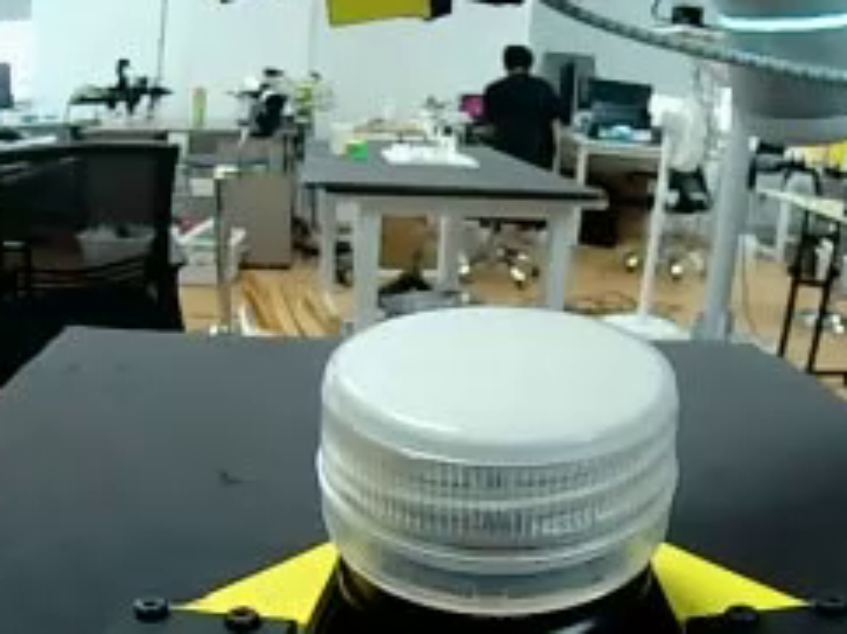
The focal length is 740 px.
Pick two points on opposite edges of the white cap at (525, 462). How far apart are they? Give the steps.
True size ≈ 3.9 cm
Edges: (319, 454), (673, 468)
Size in pixels = √((673 - 319)² + (468 - 454)²) = 354 px
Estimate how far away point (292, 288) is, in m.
3.134
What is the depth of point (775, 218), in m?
3.829
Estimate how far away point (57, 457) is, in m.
0.387
